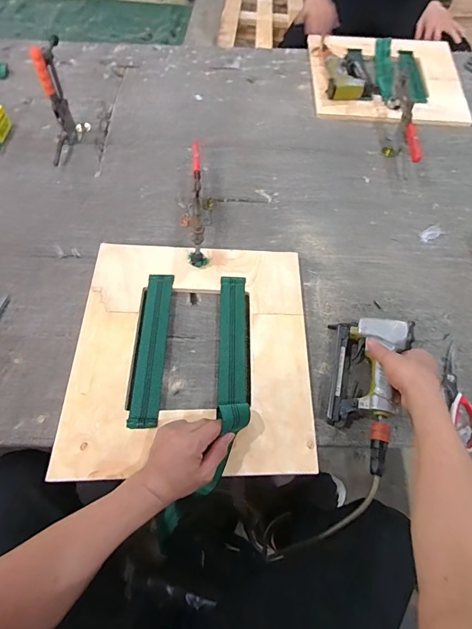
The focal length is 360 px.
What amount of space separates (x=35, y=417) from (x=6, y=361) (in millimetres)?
121

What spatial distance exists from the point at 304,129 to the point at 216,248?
0.466 m

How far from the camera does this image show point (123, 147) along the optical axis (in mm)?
911

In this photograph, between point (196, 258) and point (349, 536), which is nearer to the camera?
point (349, 536)

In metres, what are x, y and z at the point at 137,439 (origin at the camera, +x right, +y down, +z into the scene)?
(-0.153, 0.193, 0.558)

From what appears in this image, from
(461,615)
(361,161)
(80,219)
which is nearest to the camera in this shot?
(461,615)

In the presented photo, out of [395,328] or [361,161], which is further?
[361,161]

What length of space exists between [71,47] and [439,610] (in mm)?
1525

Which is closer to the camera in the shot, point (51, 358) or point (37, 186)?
point (51, 358)

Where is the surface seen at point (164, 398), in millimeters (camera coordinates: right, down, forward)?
(-119, 140, 605)

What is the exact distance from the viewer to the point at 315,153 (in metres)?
0.904

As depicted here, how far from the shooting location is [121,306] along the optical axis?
0.668 meters

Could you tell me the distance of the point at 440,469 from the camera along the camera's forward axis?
41.4 centimetres

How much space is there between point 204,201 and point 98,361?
1.394ft

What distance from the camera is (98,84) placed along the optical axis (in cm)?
102.7

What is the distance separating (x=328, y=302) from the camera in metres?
0.703

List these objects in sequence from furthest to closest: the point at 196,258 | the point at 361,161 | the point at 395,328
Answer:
the point at 361,161
the point at 196,258
the point at 395,328

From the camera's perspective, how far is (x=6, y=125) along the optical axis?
90.5 centimetres

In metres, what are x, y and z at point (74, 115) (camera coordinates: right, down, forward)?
(-0.422, -0.520, 0.945)

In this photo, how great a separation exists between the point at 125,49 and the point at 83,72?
17.8cm

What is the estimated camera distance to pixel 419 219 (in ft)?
2.655

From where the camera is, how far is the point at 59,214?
2.574 feet

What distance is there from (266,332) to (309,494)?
1.954ft
